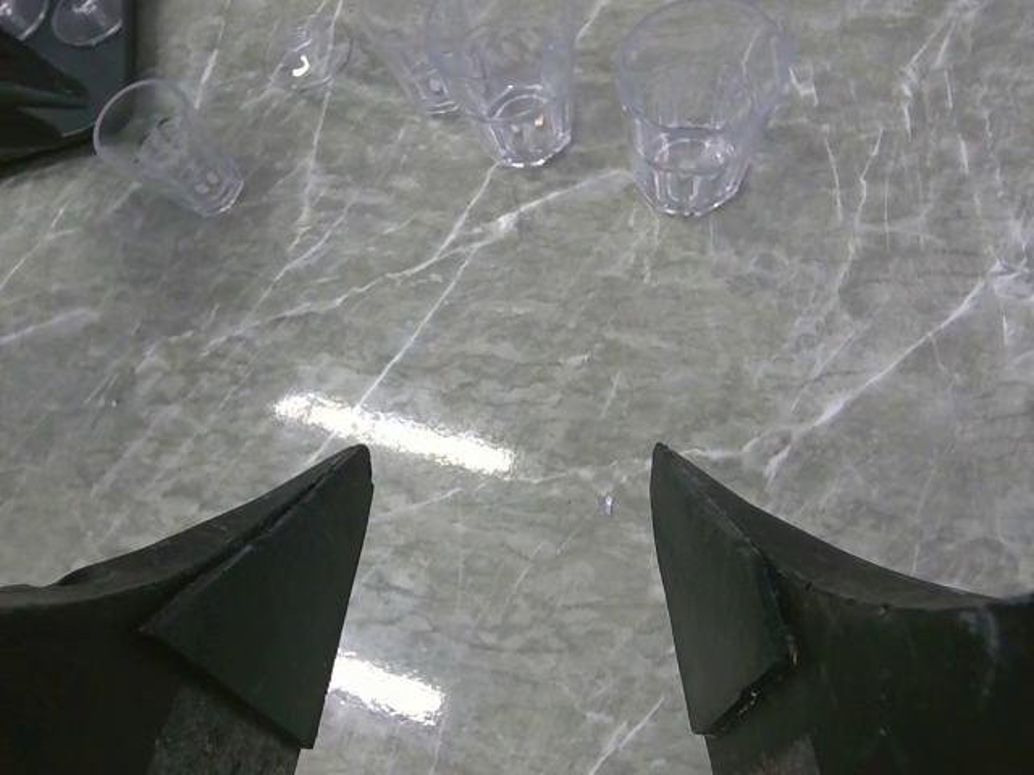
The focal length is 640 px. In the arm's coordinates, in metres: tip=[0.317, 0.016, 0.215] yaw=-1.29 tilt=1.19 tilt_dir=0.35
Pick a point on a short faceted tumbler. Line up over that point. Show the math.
Short faceted tumbler: at (152, 136)
Going straight down, the gripper lands at: (589, 531)
Error right in the picture ≈ -0.273 m
Error up in the picture ≈ 0.251 m
Picture right, in the arm's axes = (cos(yaw), sin(yaw)) = (cos(-1.29), sin(-1.29)) = (0.277, -0.961)
Picture up, in the arm's axes = (-sin(yaw), cos(yaw)) = (0.961, 0.277)
Move = error right × picture right + error up × picture up = -0.273 × (0.277, -0.961) + 0.251 × (0.961, 0.277) = (0.166, 0.332) m
Target = tip + move = (0.317, 0.016) + (0.166, 0.332) = (0.483, 0.348) m
Length of the move = √(0.166² + 0.332²) = 0.371 m
Lined up before the move (within 0.02 m)? 0.371 ≥ 0.02, so no
